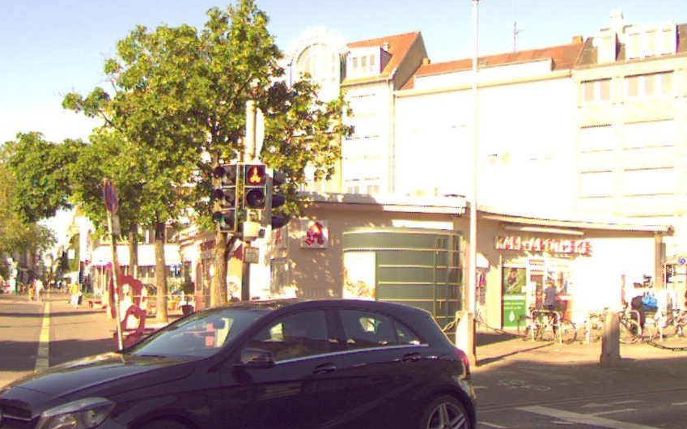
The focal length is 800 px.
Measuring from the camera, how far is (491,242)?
1107 inches

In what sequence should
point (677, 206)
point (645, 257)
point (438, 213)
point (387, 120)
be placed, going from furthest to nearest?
point (387, 120), point (677, 206), point (645, 257), point (438, 213)

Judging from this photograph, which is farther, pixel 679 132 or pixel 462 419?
pixel 679 132

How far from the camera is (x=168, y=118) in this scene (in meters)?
17.6

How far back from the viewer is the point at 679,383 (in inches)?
599

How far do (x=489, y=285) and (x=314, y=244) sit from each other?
740 cm

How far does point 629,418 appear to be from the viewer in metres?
10.4

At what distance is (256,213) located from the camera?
10042mm

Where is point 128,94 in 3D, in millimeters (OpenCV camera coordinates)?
(-4973, -2683, 18025)

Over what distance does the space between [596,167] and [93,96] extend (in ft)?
140

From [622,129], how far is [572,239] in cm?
3124

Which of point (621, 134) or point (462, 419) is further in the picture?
point (621, 134)

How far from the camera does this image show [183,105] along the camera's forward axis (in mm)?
16563

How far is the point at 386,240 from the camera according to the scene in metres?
18.4

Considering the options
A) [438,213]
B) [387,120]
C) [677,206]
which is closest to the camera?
[438,213]

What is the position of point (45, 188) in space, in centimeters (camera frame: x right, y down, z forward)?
(-938, -83, 2402)

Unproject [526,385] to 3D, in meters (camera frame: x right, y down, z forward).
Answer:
(2.92, 2.71, 13.63)

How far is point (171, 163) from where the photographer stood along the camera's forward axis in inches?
738

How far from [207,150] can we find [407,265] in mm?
5143

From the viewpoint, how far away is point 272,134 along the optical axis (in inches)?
723

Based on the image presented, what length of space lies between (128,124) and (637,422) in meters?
11.5

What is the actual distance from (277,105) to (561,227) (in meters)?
15.3

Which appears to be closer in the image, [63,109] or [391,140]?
[63,109]
